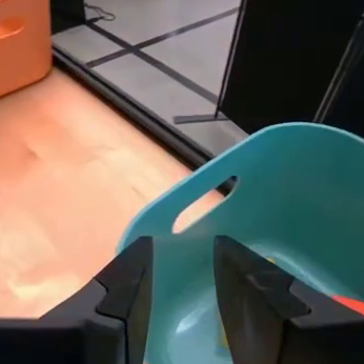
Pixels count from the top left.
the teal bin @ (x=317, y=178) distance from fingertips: 6.8 inches
